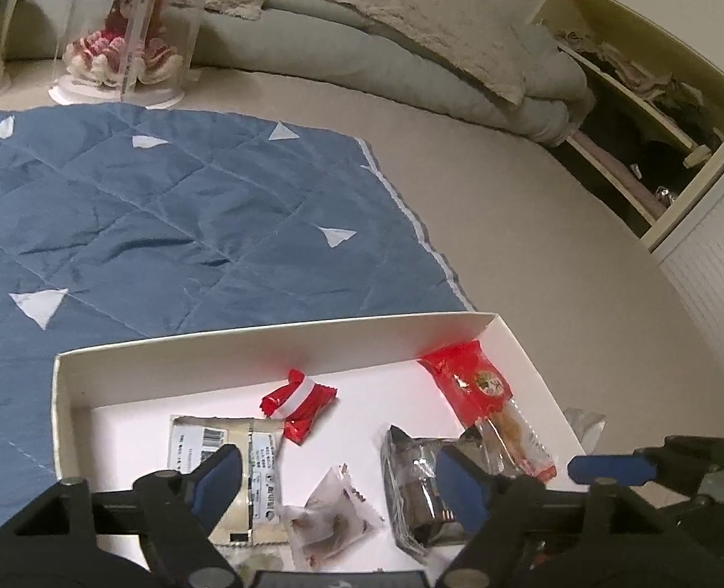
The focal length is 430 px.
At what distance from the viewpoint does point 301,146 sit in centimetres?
50.2

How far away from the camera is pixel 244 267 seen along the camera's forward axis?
330 millimetres

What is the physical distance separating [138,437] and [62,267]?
0.139m

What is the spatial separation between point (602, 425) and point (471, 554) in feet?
1.278

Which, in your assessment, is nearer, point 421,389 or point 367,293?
point 421,389

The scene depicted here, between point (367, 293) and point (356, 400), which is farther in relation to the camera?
point (367, 293)

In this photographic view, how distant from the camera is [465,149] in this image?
0.877 meters

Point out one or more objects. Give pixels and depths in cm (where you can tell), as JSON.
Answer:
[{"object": "white shallow box", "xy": [69, 394], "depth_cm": 17.9}, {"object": "white labelled packet", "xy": [248, 469]}, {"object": "brown snack", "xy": [329, 521], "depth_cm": 18.9}, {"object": "silver foil pack", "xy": [416, 492], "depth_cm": 21.9}, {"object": "open cabinet", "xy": [647, 105], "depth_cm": 101.5}, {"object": "small red candy", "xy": [300, 403], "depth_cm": 24.6}]

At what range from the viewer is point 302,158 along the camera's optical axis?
484 millimetres

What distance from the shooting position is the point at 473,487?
0.340 feet

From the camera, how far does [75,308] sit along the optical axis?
0.234 metres

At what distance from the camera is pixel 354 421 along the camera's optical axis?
27.2 cm

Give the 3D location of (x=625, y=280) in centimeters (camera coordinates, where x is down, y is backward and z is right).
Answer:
(-4.8, -82.2, 57.5)

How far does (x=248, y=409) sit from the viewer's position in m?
0.244

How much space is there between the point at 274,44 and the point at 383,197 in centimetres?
44.4

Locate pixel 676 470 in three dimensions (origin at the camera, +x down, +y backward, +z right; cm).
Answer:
(8.6, -17.3, 17.2)

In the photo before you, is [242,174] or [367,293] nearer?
[367,293]

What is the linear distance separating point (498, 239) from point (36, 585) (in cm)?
64.1
